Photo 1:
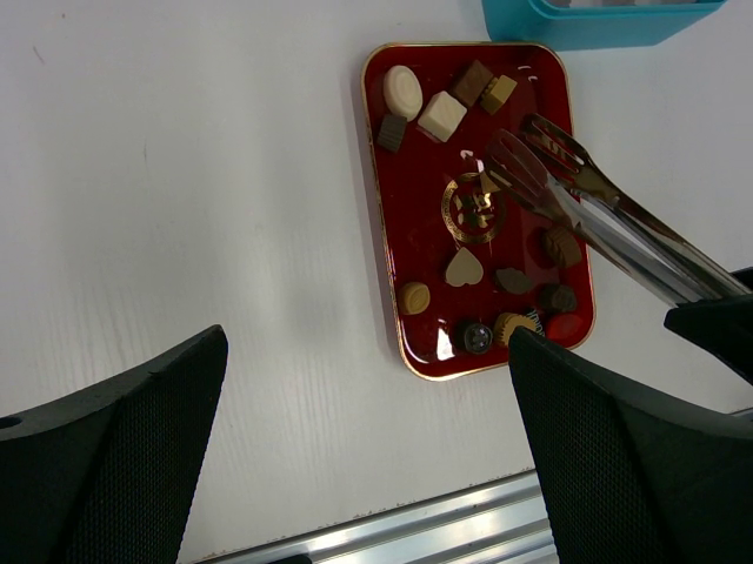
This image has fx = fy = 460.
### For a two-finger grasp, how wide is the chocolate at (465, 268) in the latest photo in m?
roughly 0.027 metres

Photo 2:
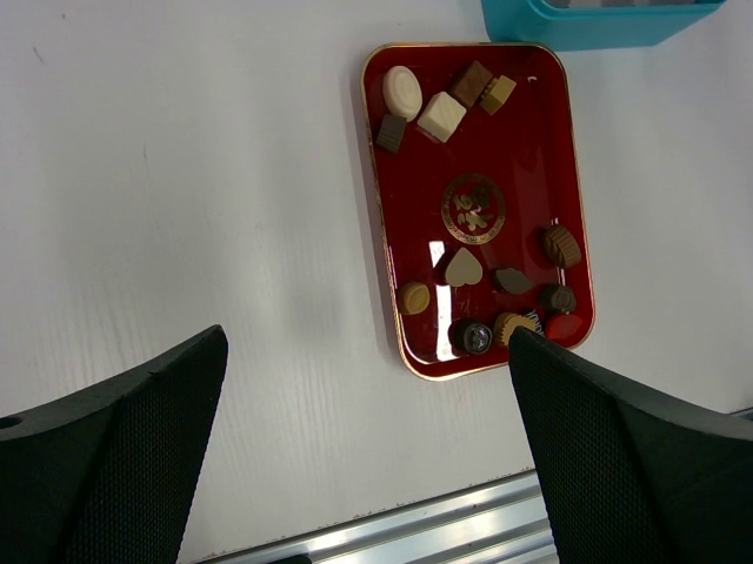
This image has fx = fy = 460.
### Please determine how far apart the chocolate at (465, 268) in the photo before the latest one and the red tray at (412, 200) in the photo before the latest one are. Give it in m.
roughly 0.063 metres

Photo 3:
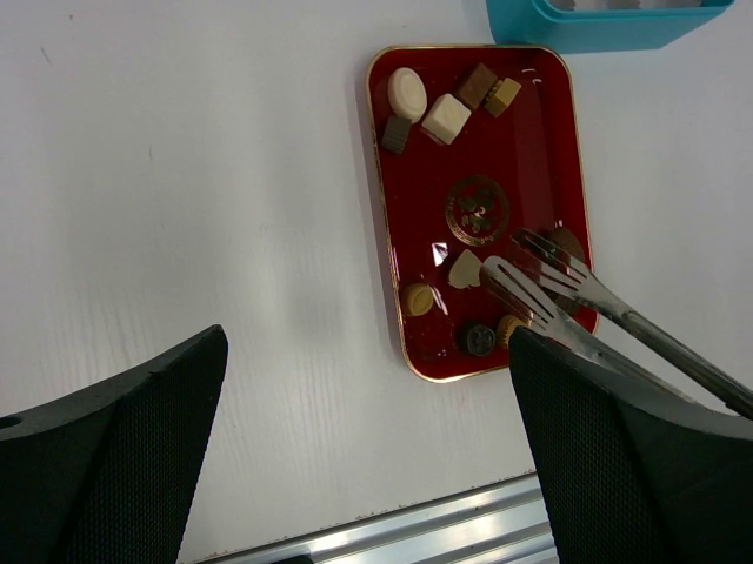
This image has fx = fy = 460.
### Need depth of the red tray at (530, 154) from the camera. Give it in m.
roughly 0.369 metres

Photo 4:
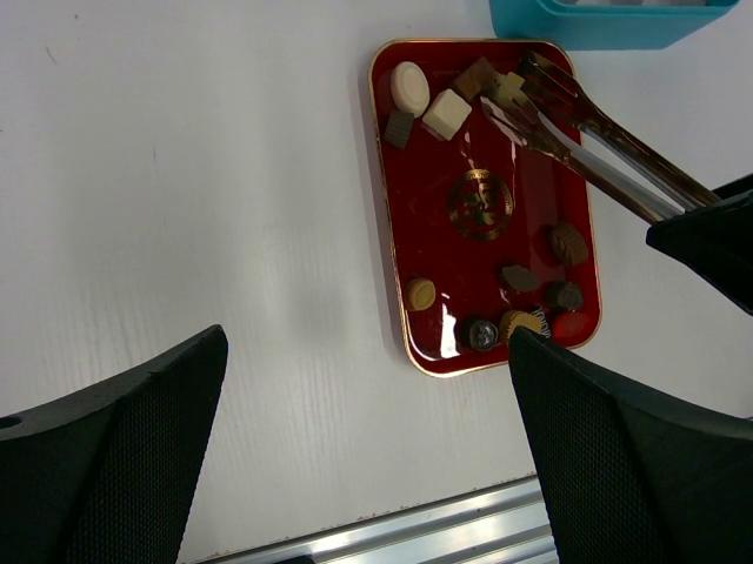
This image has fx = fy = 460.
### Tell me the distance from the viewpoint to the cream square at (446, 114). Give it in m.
roughly 0.327 metres

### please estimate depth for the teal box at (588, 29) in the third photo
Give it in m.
roughly 0.340 metres

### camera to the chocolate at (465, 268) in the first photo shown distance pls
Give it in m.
roughly 0.336 metres

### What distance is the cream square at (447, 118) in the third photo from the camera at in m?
roughly 0.332 metres

